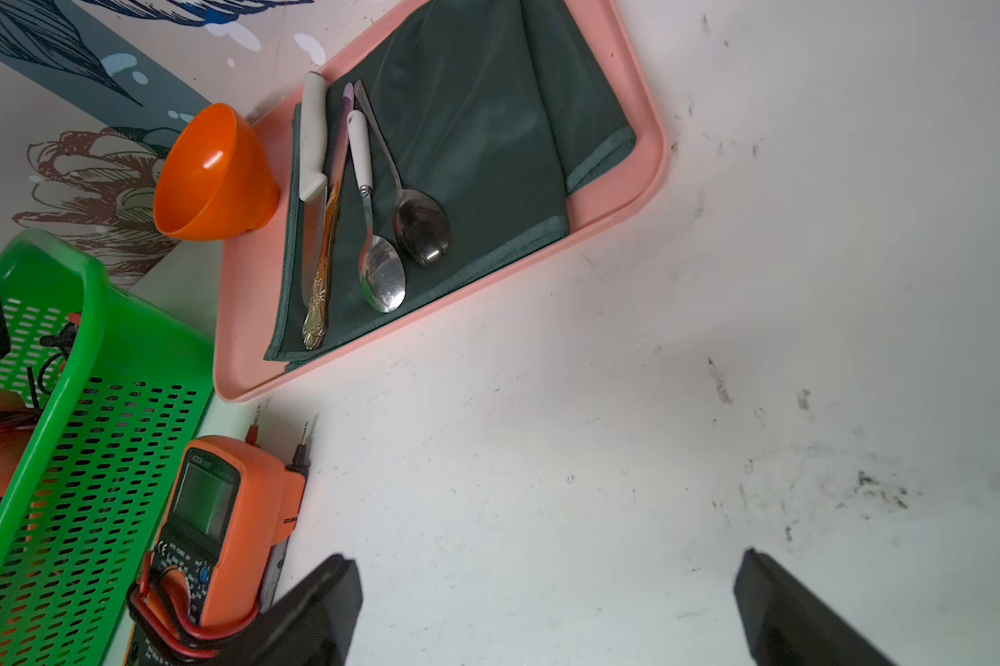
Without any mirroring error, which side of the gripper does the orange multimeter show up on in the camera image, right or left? left
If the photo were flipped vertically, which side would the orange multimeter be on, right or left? left
